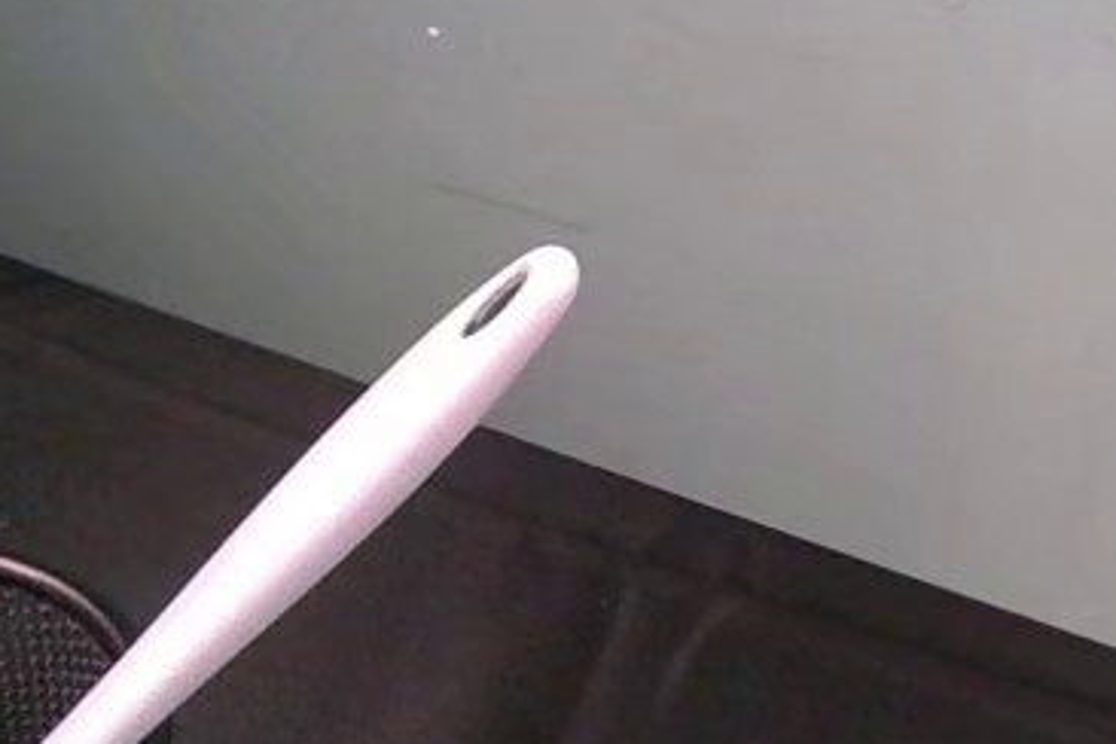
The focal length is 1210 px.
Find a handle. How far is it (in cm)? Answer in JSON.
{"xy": [379, 449], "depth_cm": 14.0}
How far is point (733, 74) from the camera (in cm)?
65.1
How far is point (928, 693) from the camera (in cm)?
34.6
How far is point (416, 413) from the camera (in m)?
0.14
